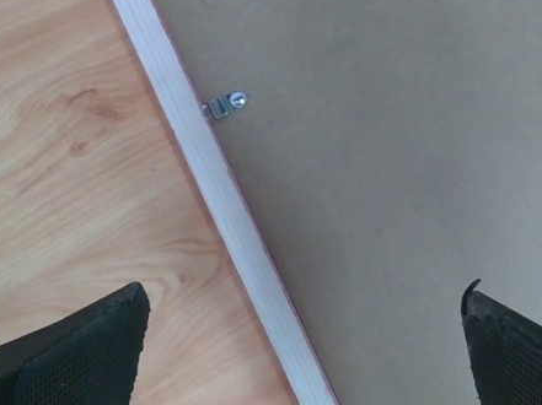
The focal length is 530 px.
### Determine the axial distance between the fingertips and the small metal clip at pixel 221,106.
4.0 inches

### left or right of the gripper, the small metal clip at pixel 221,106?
left

